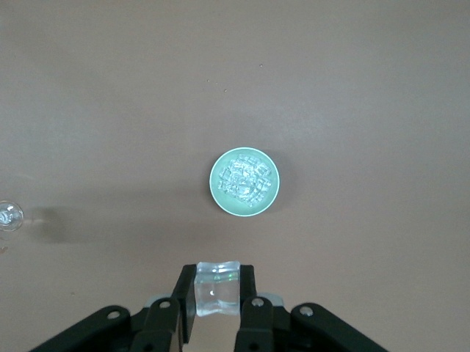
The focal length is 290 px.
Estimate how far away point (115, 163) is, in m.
0.601
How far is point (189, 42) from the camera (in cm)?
57.1
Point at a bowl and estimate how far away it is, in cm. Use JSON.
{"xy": [230, 204], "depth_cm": 57.5}
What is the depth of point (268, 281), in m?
0.620
